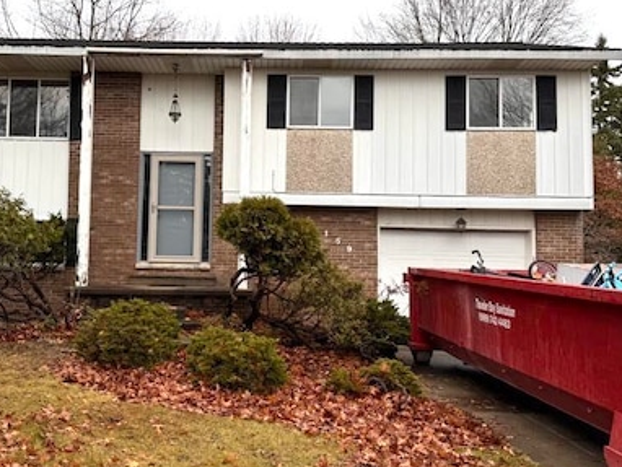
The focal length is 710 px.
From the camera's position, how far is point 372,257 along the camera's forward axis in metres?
13.3

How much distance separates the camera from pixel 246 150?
39.4 ft

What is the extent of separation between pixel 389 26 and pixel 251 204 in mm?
26456

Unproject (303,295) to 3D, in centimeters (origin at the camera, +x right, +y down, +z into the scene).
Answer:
(-11, 83, 963)

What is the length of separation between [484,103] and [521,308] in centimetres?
739

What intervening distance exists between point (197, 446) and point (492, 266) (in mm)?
9307

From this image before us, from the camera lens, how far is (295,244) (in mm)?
9279

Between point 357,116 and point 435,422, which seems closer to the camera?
point 435,422

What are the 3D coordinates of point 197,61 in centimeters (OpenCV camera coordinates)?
(-200, -306, 1228)

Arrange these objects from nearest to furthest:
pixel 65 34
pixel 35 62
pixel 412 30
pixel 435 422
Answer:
pixel 435 422, pixel 35 62, pixel 65 34, pixel 412 30

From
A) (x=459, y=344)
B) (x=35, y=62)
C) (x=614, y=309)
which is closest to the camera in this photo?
(x=614, y=309)

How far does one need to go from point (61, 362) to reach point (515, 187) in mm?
8599

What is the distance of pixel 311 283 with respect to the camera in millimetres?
9497

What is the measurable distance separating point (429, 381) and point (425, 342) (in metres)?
0.97

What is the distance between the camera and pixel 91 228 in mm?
12591

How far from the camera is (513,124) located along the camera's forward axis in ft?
43.6

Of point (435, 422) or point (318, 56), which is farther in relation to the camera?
point (318, 56)

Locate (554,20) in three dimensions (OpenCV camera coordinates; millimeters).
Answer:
(10370, -9179, 31210)

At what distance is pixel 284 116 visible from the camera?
1302 centimetres

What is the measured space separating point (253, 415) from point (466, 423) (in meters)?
2.04

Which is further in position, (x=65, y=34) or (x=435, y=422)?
(x=65, y=34)

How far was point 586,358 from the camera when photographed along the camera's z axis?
5.59 metres

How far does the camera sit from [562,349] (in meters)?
5.98
